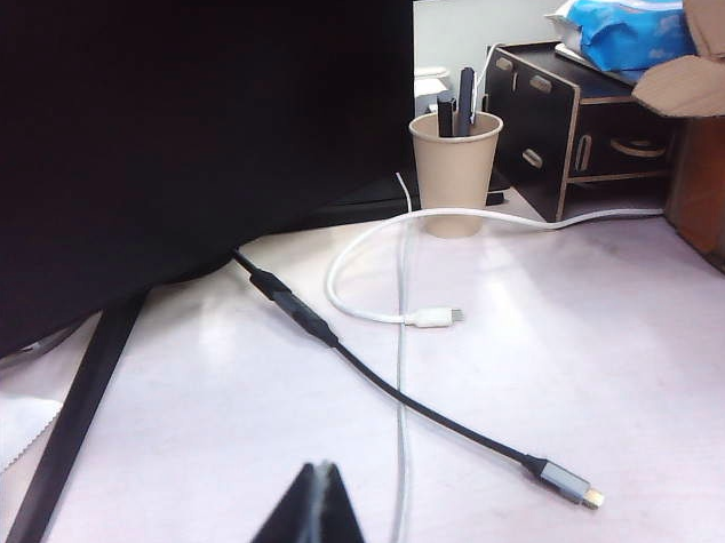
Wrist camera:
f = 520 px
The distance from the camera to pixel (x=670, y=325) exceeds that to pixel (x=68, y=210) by 0.054m.
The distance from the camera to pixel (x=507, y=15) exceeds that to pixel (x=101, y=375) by 0.256m.
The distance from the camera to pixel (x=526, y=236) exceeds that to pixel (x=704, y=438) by 0.188m.
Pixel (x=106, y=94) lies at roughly 0.272m from the camera.
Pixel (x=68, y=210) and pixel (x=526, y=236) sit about 0.343m from each other.
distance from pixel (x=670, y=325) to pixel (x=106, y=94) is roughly 0.362m
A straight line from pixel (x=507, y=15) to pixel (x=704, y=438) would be 0.492m long.
